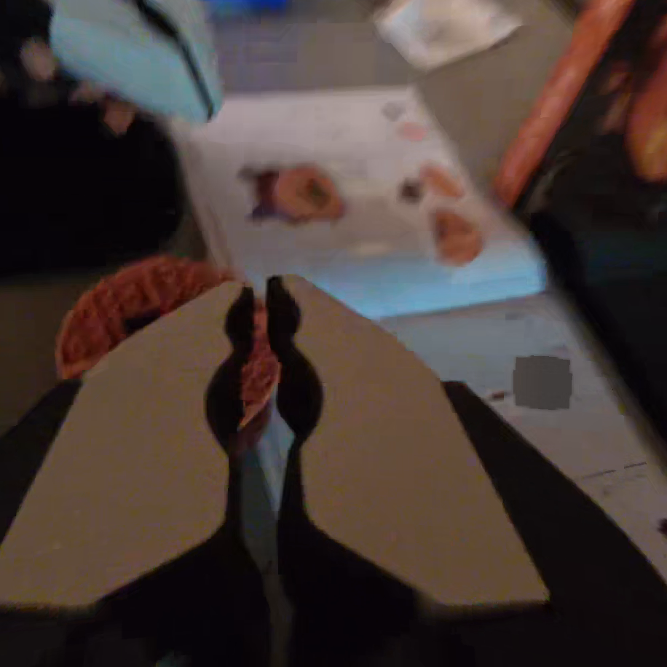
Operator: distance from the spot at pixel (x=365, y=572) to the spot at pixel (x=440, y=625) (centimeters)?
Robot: Roughly 0.9 centimeters
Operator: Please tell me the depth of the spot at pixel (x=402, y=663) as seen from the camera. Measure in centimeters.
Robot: Roughly 5.8 centimeters
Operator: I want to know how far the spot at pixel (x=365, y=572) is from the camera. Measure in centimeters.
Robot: Roughly 6.7 centimeters
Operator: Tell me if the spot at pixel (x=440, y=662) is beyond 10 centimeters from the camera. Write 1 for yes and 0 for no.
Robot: 0
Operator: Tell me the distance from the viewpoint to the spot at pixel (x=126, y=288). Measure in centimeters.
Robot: Roughly 21.7 centimeters
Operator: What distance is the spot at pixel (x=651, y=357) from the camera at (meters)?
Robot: Roughly 0.295 meters
